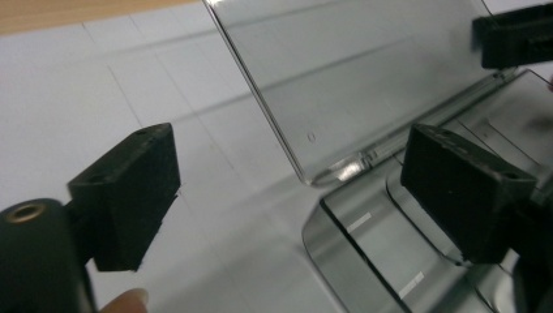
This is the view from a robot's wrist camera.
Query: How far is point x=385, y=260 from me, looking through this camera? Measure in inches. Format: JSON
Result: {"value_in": 5.5}
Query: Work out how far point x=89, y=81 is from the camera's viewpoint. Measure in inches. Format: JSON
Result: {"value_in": 6.6}
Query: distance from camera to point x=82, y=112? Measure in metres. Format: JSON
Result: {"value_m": 0.156}
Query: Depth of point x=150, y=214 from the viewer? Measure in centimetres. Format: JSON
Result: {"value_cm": 8.0}
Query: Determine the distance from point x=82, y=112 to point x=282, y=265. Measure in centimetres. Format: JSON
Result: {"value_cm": 13.6}
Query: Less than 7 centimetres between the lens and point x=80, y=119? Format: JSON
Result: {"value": false}
